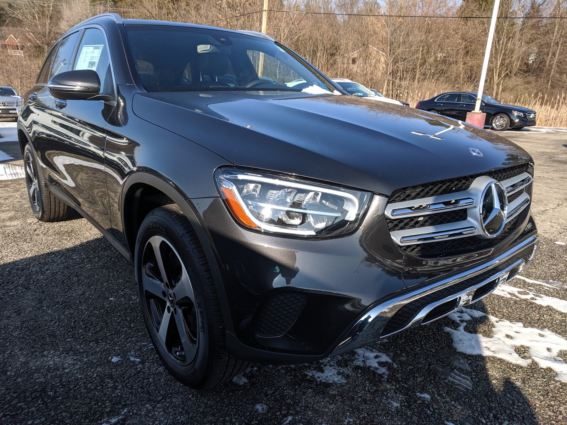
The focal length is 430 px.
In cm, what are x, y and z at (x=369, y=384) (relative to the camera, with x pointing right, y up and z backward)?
(39, -79, -196)

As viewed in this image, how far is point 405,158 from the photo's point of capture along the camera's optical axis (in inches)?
65.5

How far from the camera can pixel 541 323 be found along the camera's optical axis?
8.17 ft

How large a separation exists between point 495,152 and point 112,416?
6.67 feet

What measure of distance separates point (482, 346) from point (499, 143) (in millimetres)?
1058

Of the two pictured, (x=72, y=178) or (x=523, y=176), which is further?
(x=72, y=178)

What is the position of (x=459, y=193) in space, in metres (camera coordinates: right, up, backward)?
(0.69, 0.07, -1.68)

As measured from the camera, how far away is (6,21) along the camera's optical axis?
4044 cm

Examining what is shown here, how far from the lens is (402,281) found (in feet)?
5.04

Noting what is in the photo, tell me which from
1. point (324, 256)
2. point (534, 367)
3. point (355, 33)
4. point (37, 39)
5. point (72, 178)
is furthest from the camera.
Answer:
point (37, 39)

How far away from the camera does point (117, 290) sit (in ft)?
9.23

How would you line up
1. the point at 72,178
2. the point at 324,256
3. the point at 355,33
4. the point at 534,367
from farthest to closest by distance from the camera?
the point at 355,33 → the point at 72,178 → the point at 534,367 → the point at 324,256

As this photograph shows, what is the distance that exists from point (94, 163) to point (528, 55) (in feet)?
125

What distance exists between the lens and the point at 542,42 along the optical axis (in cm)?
3259

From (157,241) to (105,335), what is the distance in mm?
786

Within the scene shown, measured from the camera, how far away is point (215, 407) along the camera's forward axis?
1828mm

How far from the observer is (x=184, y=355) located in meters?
1.94

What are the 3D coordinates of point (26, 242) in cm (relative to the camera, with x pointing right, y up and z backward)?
(-220, -26, -366)

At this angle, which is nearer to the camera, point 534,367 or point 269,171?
point 269,171

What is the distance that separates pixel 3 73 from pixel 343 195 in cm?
3070

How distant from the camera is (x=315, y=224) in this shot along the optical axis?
4.90 feet

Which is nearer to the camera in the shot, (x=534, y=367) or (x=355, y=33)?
(x=534, y=367)

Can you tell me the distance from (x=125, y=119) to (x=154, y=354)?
120 centimetres
